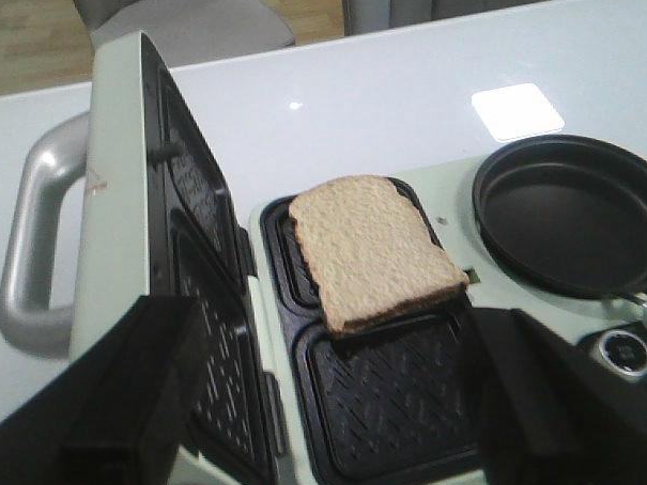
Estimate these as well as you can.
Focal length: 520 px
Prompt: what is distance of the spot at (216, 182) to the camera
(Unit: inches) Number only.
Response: 14.9

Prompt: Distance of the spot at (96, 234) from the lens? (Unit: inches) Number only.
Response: 8.1

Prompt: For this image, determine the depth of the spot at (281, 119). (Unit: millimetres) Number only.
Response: 613

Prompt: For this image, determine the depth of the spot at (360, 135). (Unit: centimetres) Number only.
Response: 59.0

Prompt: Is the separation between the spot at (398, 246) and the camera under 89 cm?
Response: Yes

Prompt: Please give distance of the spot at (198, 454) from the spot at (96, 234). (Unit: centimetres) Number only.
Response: 9.0

